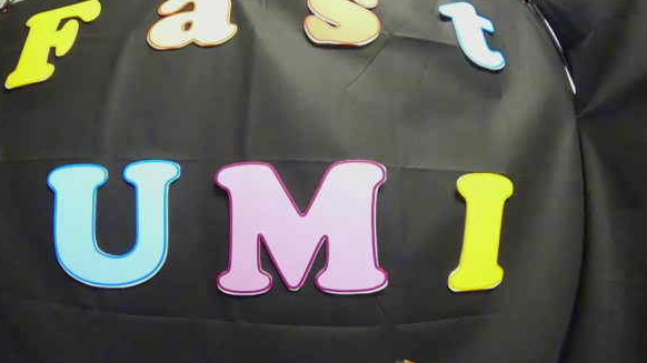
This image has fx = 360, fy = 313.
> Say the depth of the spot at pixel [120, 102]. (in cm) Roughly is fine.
68 centimeters
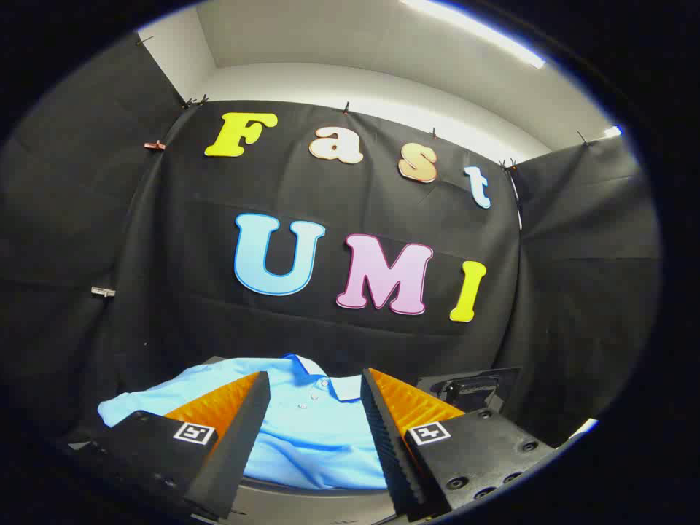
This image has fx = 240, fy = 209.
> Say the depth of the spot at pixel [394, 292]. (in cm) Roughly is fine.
93 centimeters
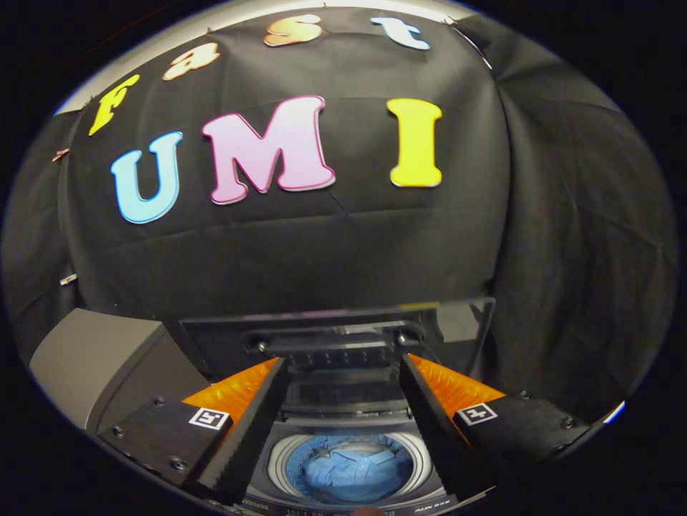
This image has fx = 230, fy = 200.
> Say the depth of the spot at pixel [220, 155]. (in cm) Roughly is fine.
56 centimeters
